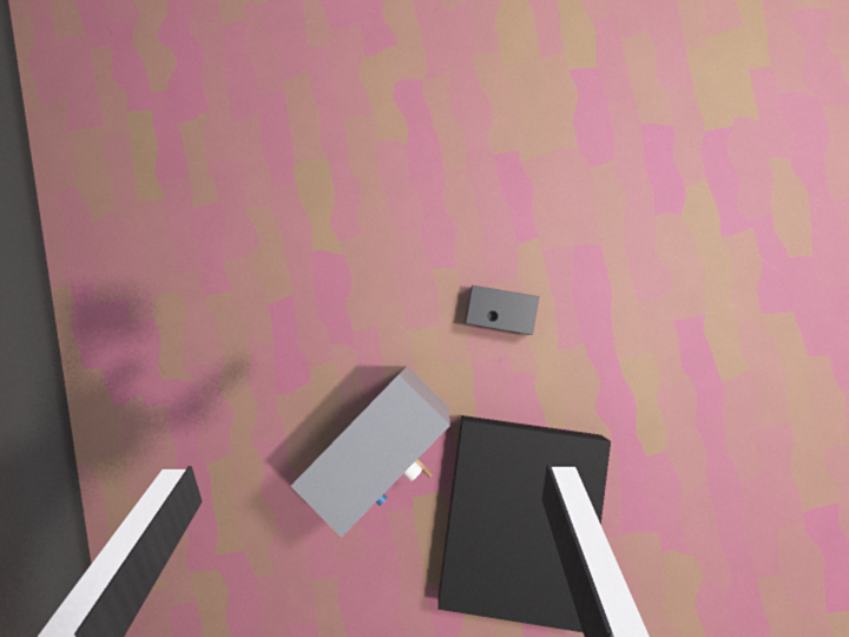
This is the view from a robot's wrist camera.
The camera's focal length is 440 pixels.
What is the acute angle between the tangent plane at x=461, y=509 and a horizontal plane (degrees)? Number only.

0

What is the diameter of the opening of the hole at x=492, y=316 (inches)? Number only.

0.4

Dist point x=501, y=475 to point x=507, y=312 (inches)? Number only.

6.1

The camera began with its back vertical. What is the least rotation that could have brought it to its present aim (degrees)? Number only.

87

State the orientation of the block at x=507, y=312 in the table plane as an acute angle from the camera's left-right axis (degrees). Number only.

10

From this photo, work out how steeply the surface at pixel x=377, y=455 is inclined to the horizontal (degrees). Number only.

0

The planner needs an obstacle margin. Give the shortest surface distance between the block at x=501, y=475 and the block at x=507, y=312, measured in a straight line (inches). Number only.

3.5

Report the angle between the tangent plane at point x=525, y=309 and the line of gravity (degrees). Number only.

90

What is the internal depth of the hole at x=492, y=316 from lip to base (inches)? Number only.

0.4

